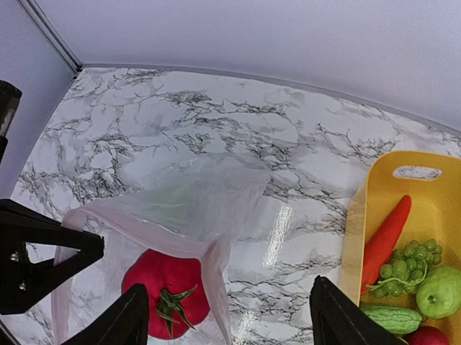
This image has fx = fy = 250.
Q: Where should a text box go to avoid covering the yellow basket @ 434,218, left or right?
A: left
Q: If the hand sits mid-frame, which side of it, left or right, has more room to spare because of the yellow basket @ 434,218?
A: left
